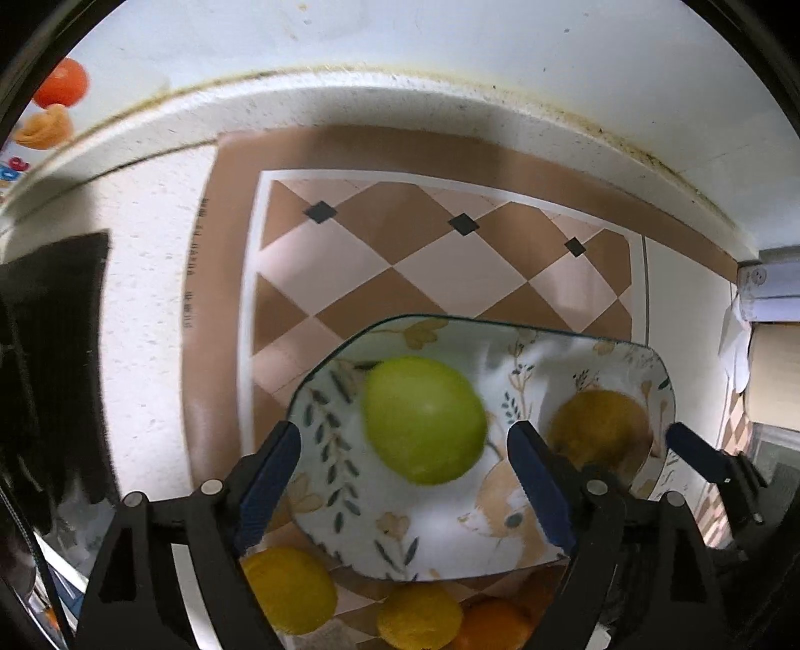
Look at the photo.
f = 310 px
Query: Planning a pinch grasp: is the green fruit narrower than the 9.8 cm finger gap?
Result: Yes.
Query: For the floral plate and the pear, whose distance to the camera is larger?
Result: The floral plate.
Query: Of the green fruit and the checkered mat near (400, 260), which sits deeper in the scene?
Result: The checkered mat.
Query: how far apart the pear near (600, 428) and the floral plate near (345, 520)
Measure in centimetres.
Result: 14 cm.
